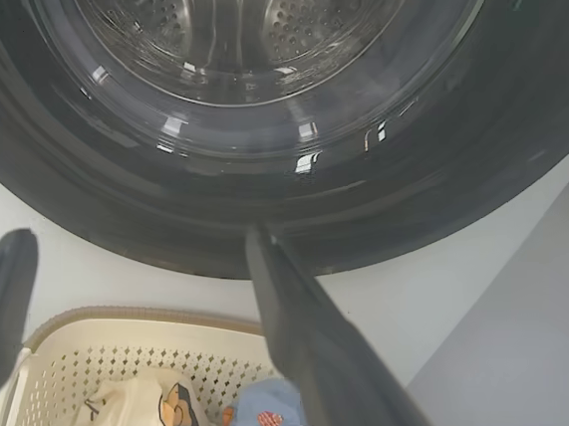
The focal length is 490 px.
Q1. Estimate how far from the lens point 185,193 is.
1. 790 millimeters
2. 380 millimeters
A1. 2

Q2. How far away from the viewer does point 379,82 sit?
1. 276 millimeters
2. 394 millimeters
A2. 2

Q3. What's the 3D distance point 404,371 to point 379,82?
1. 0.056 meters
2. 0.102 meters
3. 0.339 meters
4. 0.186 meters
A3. 3

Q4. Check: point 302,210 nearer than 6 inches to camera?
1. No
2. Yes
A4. 1

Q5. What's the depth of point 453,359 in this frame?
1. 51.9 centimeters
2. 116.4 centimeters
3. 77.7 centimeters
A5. 3

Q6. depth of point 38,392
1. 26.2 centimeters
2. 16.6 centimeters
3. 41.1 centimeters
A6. 3

